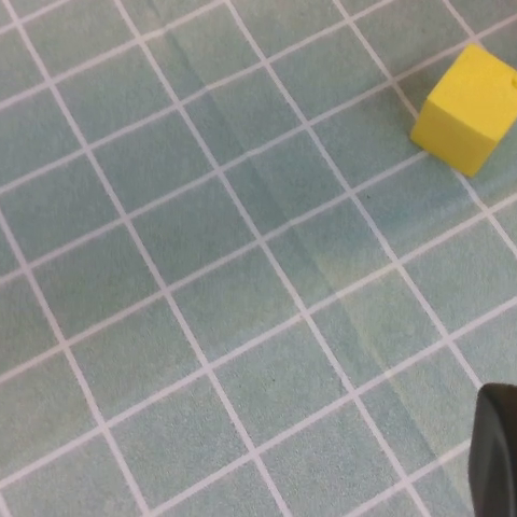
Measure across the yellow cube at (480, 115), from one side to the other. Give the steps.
Actual size ≈ 3.5 cm
Opposite edges: (437, 83), (505, 134)
Size in pixels = √((505 - 437)² + (134 - 83)²) = 85 px
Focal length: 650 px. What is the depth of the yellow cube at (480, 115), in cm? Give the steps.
Distance = focal length × actual size / size in pixels = 650 × 3.5 / 85 = 26.8 cm
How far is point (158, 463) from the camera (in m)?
0.267
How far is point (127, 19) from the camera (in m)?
0.332
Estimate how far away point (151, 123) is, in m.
0.313
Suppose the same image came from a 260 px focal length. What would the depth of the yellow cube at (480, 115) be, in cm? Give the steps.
Distance = focal length × actual size / size in pixels = 260 × 3.5 / 85 = 10.7 cm
